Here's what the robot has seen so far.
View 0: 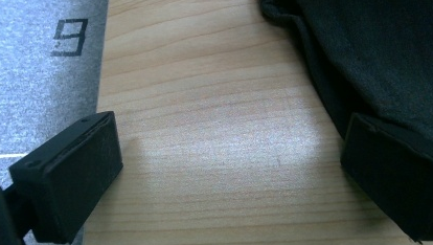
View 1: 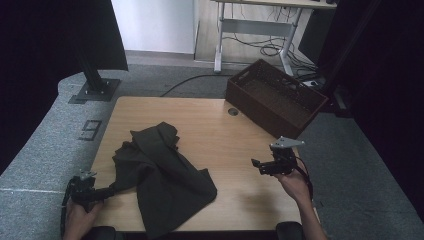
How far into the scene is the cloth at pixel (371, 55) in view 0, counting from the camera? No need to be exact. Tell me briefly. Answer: It's roughly 10 centimetres from the lens.
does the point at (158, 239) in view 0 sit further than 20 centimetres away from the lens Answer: Nope
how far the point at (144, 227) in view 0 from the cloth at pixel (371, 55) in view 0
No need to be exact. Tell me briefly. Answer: My estimate is 12 centimetres.
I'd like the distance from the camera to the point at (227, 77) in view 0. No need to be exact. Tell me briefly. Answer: Approximately 11 centimetres.
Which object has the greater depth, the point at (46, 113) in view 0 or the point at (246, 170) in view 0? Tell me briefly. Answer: The point at (46, 113) in view 0, by depth.
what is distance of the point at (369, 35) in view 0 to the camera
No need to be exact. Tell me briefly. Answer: Close to 10 centimetres.
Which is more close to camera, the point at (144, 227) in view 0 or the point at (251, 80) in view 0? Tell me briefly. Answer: The point at (144, 227) in view 0, I think.
